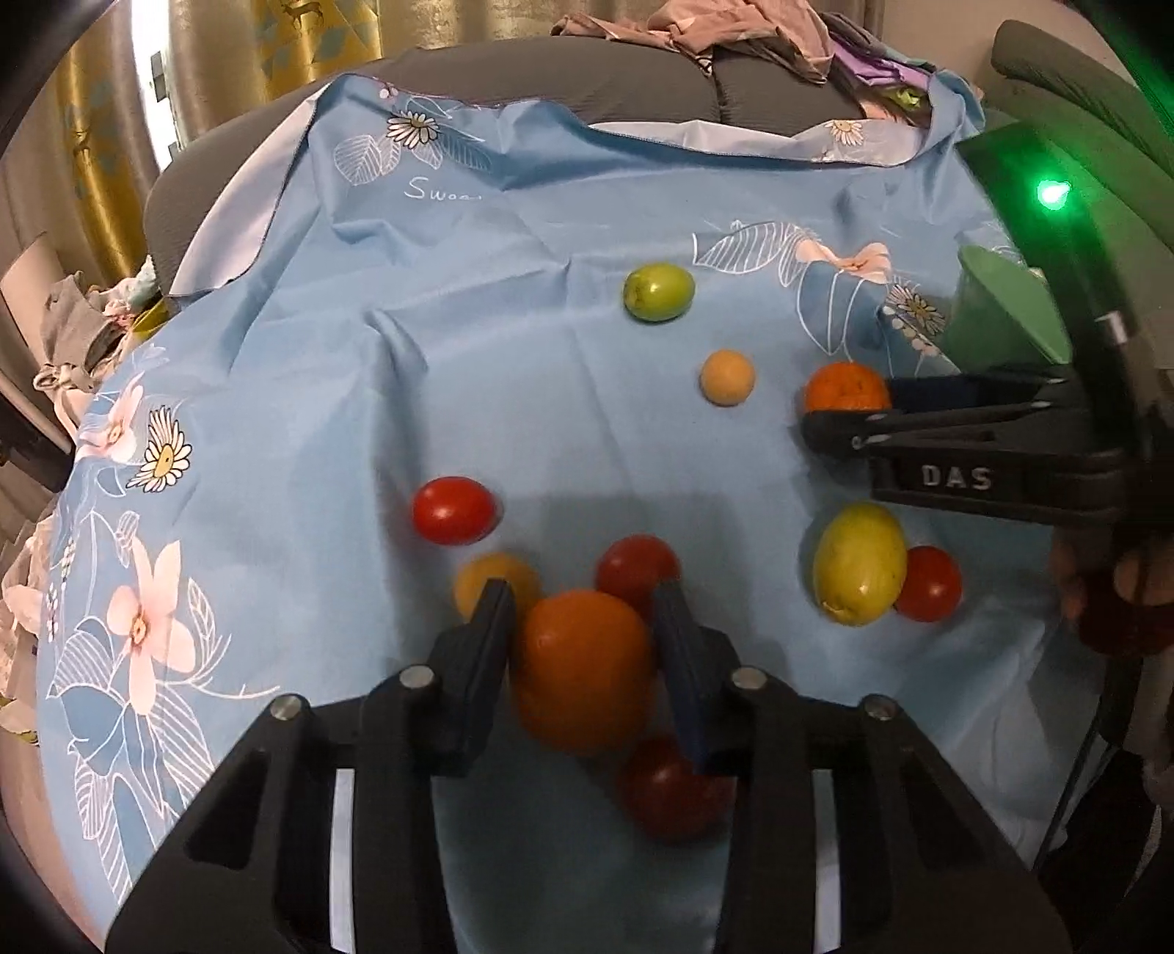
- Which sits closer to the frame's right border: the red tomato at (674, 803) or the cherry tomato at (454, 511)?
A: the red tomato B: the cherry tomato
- A: the red tomato
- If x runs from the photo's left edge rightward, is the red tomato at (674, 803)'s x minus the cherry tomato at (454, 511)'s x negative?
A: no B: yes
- A: no
